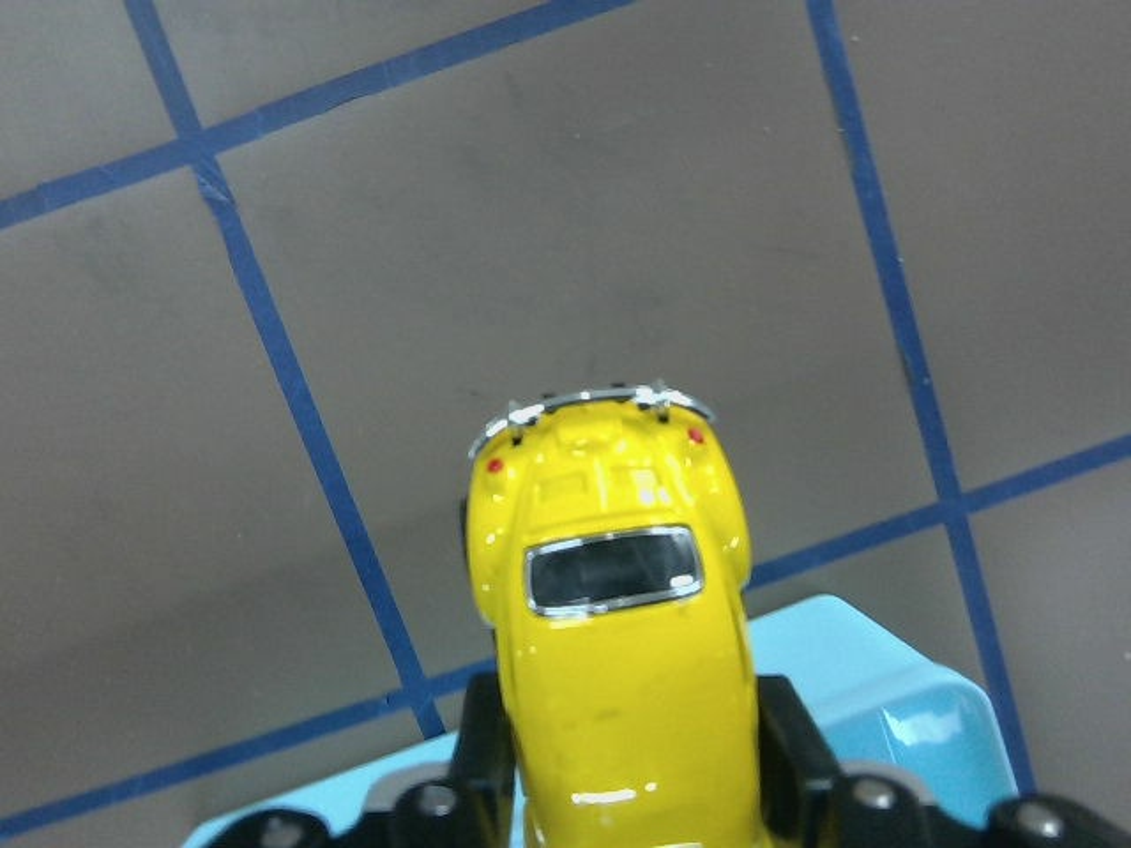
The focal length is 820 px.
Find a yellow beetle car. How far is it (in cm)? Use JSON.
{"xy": [607, 539], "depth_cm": 13.3}
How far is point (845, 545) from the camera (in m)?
0.344
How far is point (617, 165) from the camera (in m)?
0.315
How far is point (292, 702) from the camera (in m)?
0.351
